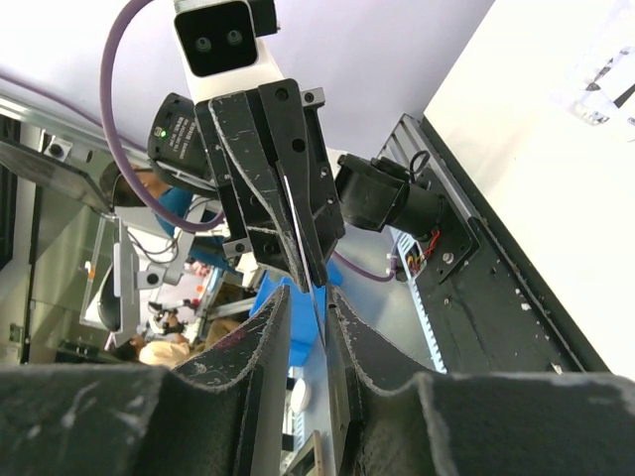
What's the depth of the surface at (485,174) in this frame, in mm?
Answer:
464
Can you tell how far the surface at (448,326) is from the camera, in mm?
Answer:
423
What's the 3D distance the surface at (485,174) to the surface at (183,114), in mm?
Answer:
349
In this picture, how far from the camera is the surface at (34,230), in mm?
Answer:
4039
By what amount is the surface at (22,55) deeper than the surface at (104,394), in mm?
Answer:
598
